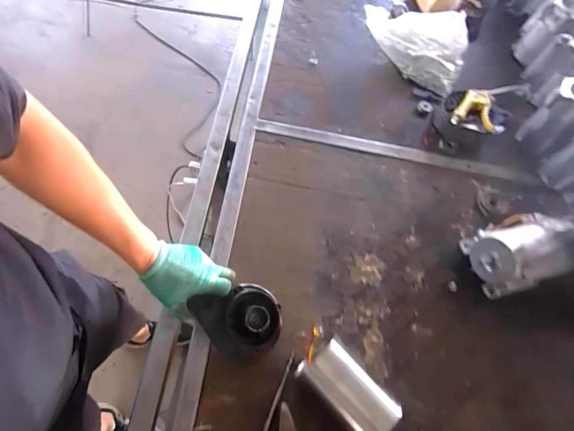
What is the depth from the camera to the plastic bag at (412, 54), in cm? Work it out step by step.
Edges: (366, 26), (466, 26)
Real size parallel to the image plane: about 25.6 cm
Apparent size = 466 - 366 = 100 px
Focal length: about 340 px
Distance from the camera = focal length * real size / apparent size = 340 * 25.6 / 100 = 87.0 cm
